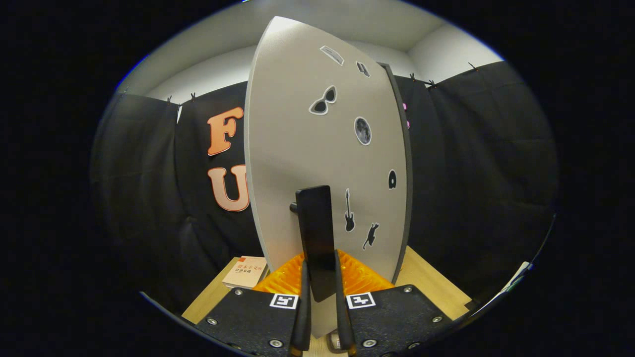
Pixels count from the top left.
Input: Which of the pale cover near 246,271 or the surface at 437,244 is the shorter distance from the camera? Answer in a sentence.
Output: The nearer one is the pale cover near 246,271.
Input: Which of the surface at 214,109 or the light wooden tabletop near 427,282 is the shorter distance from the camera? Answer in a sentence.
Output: The nearer one is the light wooden tabletop near 427,282.
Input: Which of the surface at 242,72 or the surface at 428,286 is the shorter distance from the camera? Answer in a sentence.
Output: The nearer one is the surface at 428,286.
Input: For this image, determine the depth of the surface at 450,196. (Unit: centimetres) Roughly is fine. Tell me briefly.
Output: 90 centimetres or so.
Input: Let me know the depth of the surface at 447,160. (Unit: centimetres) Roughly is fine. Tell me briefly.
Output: 89 centimetres.
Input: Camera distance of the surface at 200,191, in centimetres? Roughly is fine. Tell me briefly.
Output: About 88 centimetres from the camera.
